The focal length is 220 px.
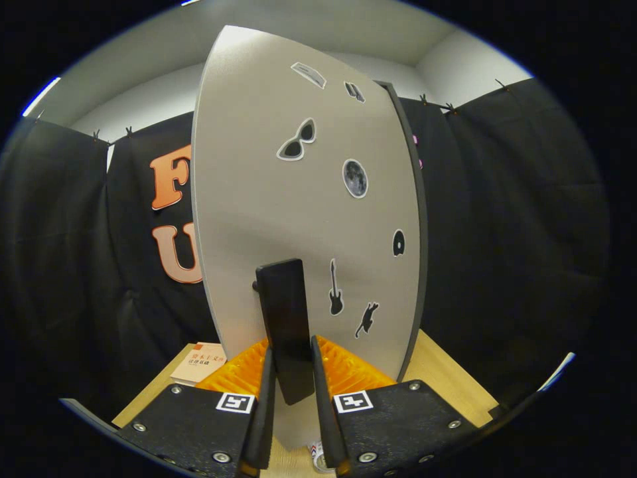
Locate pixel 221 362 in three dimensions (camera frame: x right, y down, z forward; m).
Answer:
(-0.288, 0.437, 0.518)

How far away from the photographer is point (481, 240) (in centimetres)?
89.4

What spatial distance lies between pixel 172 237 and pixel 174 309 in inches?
14.64

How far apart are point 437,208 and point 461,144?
51.0 centimetres

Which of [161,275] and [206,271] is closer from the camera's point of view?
[206,271]

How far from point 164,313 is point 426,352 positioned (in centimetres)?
113.4

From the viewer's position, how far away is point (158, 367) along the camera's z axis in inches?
26.55

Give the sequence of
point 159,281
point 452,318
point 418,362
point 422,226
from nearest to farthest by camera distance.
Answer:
point 422,226
point 418,362
point 159,281
point 452,318

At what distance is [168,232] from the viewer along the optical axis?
2.502ft

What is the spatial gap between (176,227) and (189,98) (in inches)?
36.79

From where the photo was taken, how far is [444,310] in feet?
2.998

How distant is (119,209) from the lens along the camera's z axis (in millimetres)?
717

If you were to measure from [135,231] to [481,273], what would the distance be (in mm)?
1724

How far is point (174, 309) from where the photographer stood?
76.1 centimetres

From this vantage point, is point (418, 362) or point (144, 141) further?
point (144, 141)

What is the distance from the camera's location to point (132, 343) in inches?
24.01

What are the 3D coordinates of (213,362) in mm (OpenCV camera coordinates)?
(-315, 439, 515)

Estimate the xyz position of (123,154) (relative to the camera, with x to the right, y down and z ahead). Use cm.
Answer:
(-102.7, -55.5, 72.7)

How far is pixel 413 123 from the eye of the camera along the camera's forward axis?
94.1cm

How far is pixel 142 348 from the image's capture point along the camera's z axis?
0.647 metres

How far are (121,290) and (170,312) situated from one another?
0.935 ft

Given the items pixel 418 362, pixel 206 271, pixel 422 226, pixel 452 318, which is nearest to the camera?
pixel 206 271

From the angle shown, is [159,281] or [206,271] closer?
[206,271]
